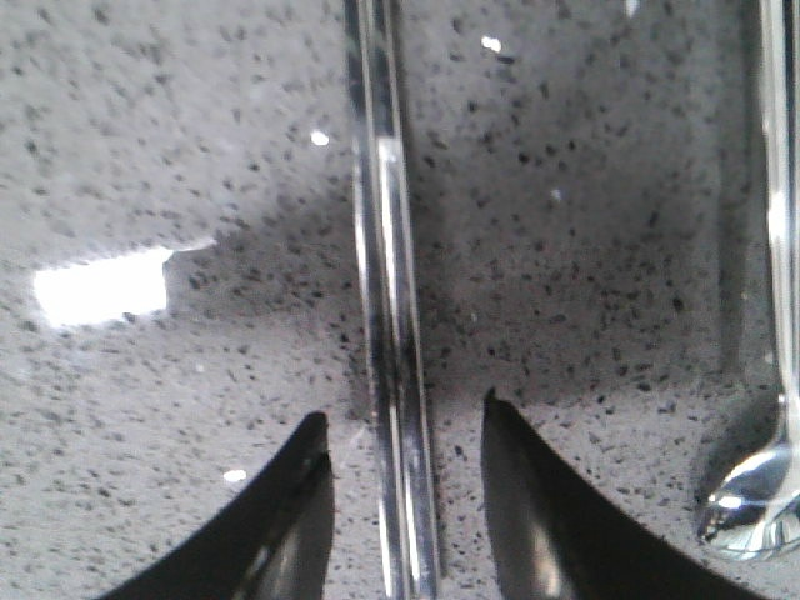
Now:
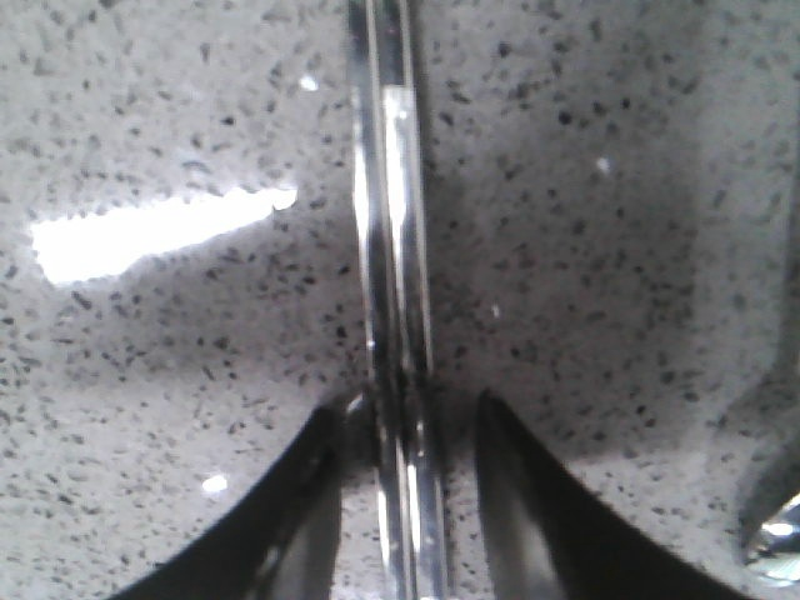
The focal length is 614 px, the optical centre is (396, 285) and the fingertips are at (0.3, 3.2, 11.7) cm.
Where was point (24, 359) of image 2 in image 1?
[76, 367]
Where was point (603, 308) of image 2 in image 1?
[563, 312]
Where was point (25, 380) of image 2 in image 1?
[76, 386]
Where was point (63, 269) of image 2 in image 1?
[114, 289]
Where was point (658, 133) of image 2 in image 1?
[599, 168]
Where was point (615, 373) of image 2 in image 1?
[577, 368]
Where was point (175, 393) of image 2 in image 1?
[203, 394]
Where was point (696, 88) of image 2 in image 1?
[627, 132]
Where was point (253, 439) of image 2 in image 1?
[268, 433]
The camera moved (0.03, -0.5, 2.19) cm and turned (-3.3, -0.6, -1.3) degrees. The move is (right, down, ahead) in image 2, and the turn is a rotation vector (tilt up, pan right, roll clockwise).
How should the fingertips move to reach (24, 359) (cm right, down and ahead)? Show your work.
Same point in image 1: (76, 367)
Lens distortion: small
Corrected for the turn = (76, 367) rotated by (3.3, 0.6, 1.3) degrees = (85, 324)
Parallax in x = 85 − 24 = 61 px
Pixels from centre = 85 − 396 = -311 px
Depth = (focal length × move right − pixels from centre × move ahead) / parallax = (614 × 0.03 − (-311) × 2.19) / 61 = (18.42 − (-681.09)) / 61 = 699.51 / 61 = 11.5 cm
Right of the camera = (x − centre x) × depth / focal length = (24 − 396) × 11.5 / 614 = -7.0 cm
Down from the camera = (y − centre y) × depth / focal length = (359 − 285) × 11.5 / 614 = 1.4 cm
From the fingertips = (right, down, depth) − fingertips = (-7.0, 1.4, 11.5) − (0.3, 3.2, 11.7) = (-7.3, -1.8, -0.2) cm
Is that point where the fingertips would close? no
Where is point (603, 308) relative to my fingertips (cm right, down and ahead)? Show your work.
Same point in image 1: (563, 312)
Lens distortion: small
Corrected for the turn = (563, 312) rotated by (3.3, 0.6, 1.3) degrees = (569, 281)
Parallax in x = 569 − 603 = -34 px
Pixels from centre = 569 − 396 = 173 px
Depth = (focal length × move right − pixels from centre × move ahead) / parallax = (614 × 0.03 − 173 × 2.19) / (-34) = (18.42 − 378.87) / (-34) = -360.45 / (-34) = 10.6 cm
Right of the camera = (x − centre x) × depth / focal length = (603 − 396) × 10.6 / 614 = 3.6 cm
Down from the camera = (y − centre y) × depth / focal length = (308 − 285) × 10.6 / 614 = 0.4 cm
From the fingertips = (right, down, depth) − fingertips = (3.6, 0.4, 10.6) − (0.3, 3.2, 11.7) = (3.3, -2.8, -1.1) cm
Is that point where the fingertips would close? no
